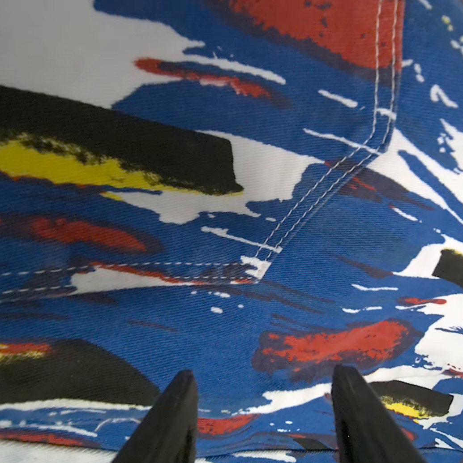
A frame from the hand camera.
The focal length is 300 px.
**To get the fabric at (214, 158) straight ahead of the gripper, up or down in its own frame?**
Move up.

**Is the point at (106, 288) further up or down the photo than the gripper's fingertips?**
In the photo, the point at (106, 288) appears further up.

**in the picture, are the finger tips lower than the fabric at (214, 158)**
Yes.

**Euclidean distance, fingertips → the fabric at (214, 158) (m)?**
It's 0.072 m.

